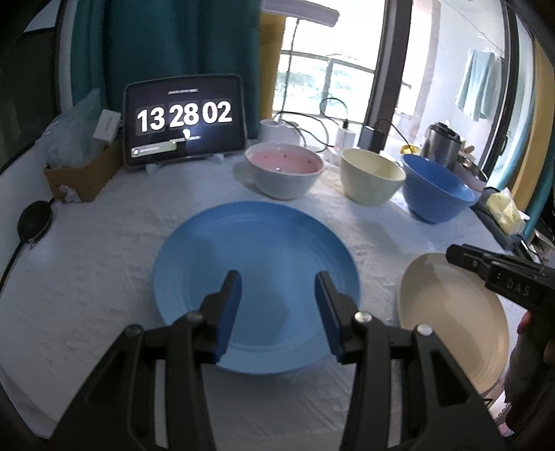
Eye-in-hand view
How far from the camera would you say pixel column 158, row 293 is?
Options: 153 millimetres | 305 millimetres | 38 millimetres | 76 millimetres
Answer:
153 millimetres
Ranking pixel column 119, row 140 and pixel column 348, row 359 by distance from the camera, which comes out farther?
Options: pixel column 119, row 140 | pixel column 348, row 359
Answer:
pixel column 119, row 140
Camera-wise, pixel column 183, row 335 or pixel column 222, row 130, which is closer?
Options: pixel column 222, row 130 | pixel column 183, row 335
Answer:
pixel column 183, row 335
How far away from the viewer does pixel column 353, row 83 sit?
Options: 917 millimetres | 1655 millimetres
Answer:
1655 millimetres
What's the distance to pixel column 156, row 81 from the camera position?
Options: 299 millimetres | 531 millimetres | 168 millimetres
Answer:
299 millimetres
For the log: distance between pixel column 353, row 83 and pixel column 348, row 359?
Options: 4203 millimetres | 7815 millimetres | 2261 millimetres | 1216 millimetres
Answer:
2261 millimetres
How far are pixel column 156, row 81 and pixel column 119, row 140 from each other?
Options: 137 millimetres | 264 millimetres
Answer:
137 millimetres
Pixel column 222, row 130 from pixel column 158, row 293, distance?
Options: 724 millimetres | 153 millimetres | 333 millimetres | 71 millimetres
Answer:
333 millimetres
